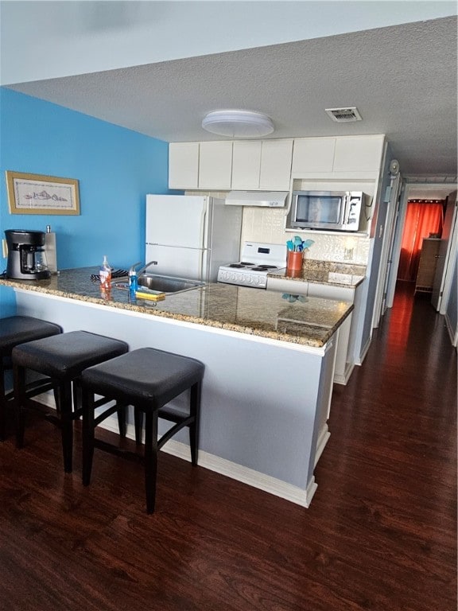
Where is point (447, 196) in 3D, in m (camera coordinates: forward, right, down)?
(7.85, 4.62, -2.30)

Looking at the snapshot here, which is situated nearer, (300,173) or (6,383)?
(6,383)

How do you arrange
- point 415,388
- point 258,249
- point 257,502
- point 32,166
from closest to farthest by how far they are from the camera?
1. point 257,502
2. point 32,166
3. point 415,388
4. point 258,249

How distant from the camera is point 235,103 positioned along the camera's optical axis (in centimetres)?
254

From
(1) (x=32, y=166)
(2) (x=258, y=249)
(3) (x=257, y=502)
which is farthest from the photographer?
(2) (x=258, y=249)

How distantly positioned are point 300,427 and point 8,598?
4.40 ft

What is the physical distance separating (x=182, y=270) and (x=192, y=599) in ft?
9.43

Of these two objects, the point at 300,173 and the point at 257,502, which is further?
the point at 300,173

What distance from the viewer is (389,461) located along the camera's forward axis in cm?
229

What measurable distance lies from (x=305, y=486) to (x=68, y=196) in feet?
8.93

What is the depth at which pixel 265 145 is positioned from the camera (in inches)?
144

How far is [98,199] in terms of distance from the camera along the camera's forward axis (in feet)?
10.9

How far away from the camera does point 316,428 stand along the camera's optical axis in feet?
6.20

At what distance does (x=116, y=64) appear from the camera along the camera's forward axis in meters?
2.00

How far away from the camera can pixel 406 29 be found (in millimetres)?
1460

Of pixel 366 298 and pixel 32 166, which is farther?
pixel 366 298

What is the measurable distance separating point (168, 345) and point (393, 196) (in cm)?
405

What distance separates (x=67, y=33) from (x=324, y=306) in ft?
6.99

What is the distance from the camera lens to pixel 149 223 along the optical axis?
3.88 meters

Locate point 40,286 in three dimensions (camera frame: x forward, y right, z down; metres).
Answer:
(2.34, -1.19, -0.12)

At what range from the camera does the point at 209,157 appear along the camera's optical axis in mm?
3922

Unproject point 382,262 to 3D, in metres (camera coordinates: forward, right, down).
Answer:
(4.85, 2.00, -0.57)

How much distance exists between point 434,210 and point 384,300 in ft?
13.8
